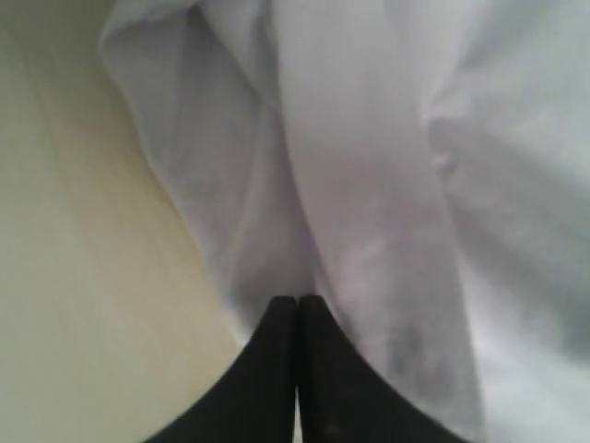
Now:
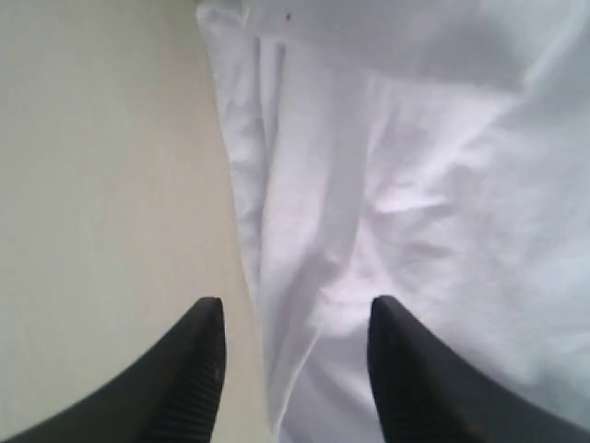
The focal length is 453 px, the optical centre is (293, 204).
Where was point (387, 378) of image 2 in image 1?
on the gripper
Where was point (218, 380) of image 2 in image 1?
on the gripper
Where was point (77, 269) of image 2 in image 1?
out of view
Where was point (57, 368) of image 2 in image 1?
out of view
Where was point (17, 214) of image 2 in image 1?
out of view
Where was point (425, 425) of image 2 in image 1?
on the gripper
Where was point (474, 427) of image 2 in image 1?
on the gripper
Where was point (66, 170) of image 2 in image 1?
out of view
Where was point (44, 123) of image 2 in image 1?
out of view
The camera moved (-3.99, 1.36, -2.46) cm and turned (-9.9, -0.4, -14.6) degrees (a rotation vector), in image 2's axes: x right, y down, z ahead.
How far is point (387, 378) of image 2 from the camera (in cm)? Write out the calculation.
Same point in image 1: it moves with the camera, so can't triangulate
Depth by eye ≈ 10.1 cm
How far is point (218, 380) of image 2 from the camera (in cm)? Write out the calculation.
Same point in image 1: it moves with the camera, so can't triangulate
Depth by eye ≈ 11.1 cm
